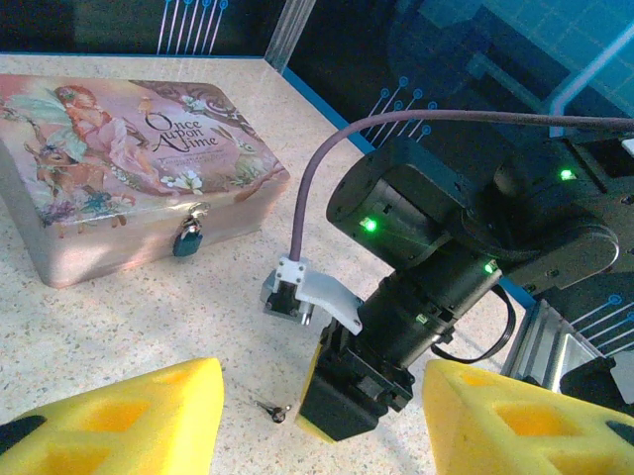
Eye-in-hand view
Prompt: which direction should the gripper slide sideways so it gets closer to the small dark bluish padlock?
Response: left

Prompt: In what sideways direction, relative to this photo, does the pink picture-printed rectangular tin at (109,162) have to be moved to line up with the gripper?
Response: right

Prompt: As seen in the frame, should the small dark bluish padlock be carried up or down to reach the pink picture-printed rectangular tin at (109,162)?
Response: up

